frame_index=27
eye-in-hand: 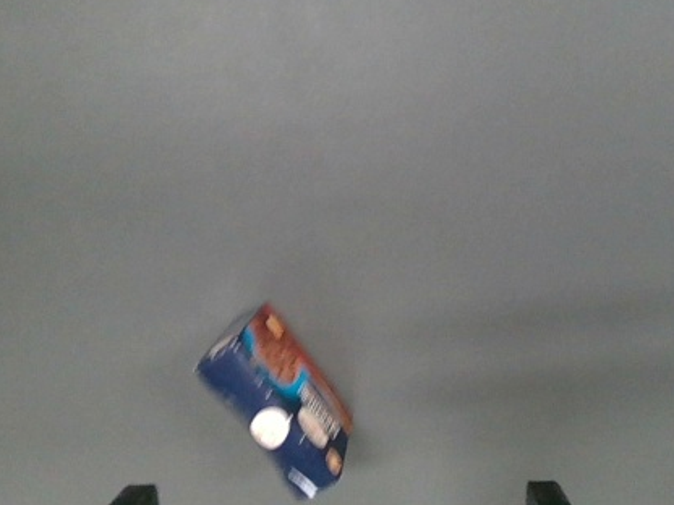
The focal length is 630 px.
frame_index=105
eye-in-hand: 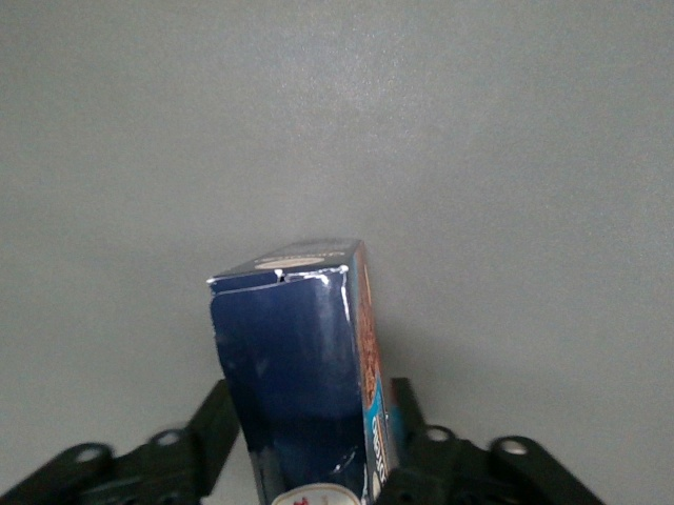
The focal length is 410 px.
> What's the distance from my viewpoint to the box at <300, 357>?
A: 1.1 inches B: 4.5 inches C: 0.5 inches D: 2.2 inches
B
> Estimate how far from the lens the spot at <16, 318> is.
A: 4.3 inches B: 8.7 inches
B
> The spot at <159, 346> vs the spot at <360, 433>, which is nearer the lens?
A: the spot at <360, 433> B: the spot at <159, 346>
A
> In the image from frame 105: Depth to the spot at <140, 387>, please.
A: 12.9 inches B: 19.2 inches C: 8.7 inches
C
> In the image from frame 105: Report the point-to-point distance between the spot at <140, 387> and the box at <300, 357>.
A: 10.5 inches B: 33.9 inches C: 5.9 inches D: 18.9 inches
C
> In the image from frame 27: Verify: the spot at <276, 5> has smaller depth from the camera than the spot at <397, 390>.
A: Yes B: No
A
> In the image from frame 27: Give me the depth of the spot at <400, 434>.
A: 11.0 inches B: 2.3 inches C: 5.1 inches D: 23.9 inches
D
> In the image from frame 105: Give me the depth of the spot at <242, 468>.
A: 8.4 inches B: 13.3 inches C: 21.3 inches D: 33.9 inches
A
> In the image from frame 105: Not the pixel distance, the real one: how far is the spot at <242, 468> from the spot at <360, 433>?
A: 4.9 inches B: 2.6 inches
A
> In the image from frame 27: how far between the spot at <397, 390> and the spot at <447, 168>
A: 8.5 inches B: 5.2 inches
A
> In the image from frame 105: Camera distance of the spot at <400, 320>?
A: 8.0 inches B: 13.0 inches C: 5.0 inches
A
